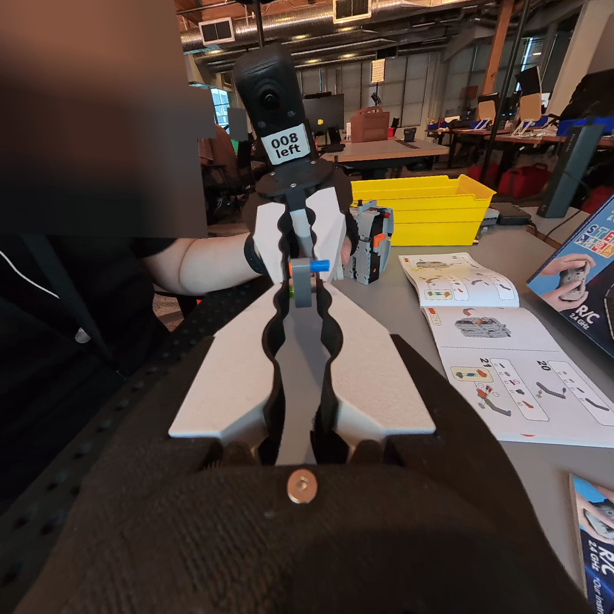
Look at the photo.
How much distance separates the camera from the point at (364, 174) (cm)?
Answer:
181.4
is the point at (13, 546) more distant from the lens than the point at (474, 109)
Write 1 for yes and 0 for no.
Answer:
0
What is the distance between the camera and the point at (327, 402) (cm)?
Answer:
7.6
What's the distance to the point at (599, 152) from the camera position (cm)?
Answer:
178.3
